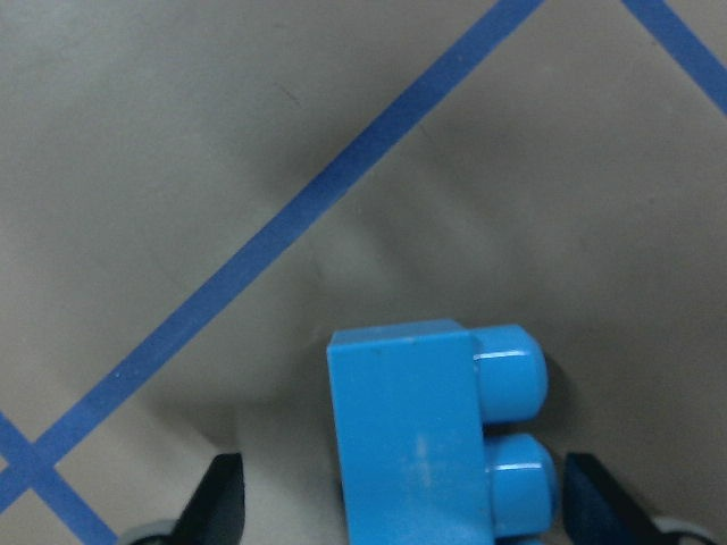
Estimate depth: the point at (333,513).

around 0.163 m

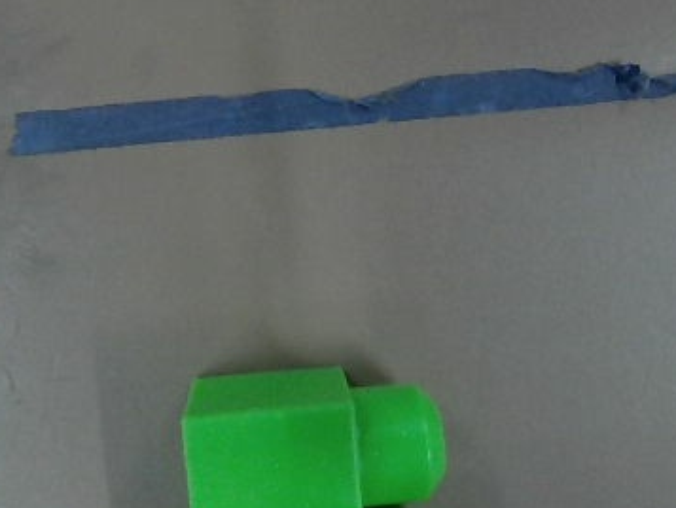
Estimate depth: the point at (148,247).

around 0.214 m

